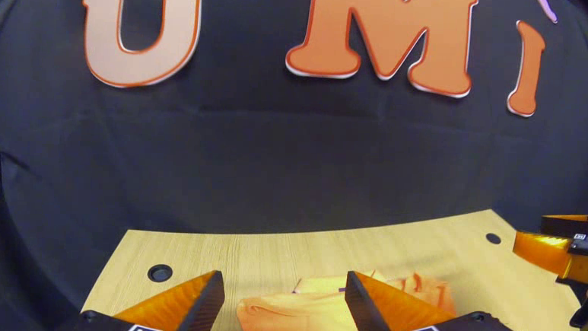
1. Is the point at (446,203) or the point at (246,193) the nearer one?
Comparing the point at (446,203) with the point at (246,193), the nearer to the camera is the point at (246,193).
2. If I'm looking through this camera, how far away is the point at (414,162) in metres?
In camera coordinates, the point at (414,162) has a depth of 0.469 m.
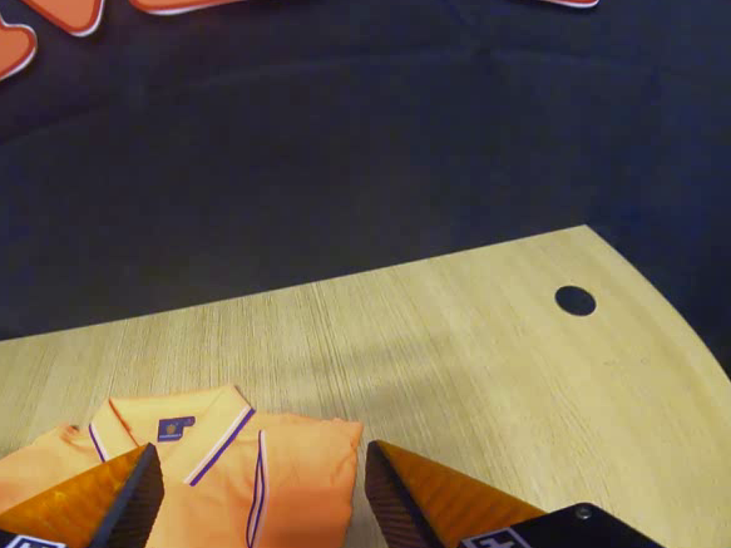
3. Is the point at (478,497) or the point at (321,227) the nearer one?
Comparing the point at (478,497) with the point at (321,227), the nearer to the camera is the point at (478,497).
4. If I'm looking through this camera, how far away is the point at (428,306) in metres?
In camera coordinates, the point at (428,306) has a depth of 0.454 m.
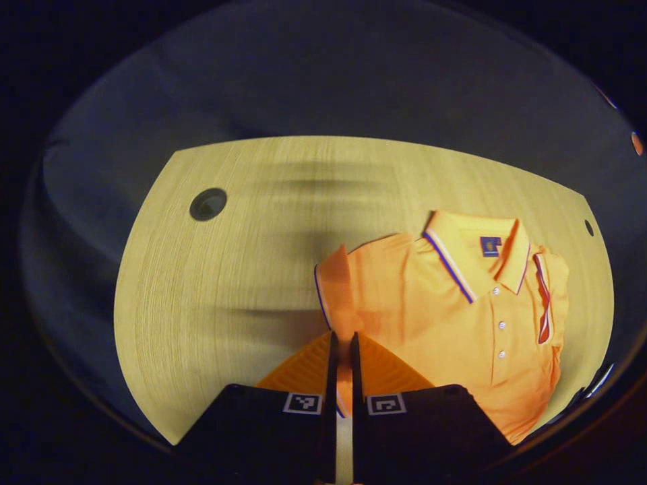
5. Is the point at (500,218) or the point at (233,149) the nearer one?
Comparing the point at (500,218) with the point at (233,149), the nearer to the camera is the point at (500,218).
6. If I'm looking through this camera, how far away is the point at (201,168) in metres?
In camera coordinates, the point at (201,168) has a depth of 0.288 m.
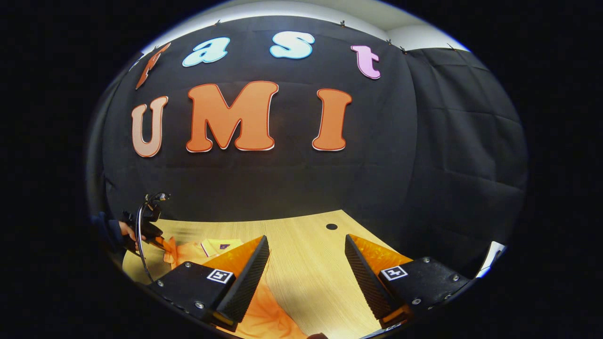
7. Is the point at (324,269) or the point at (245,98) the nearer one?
Comparing the point at (324,269) with the point at (245,98), the nearer to the camera is the point at (324,269).
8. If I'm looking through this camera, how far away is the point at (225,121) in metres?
In camera coordinates, the point at (225,121) has a depth of 0.458 m.
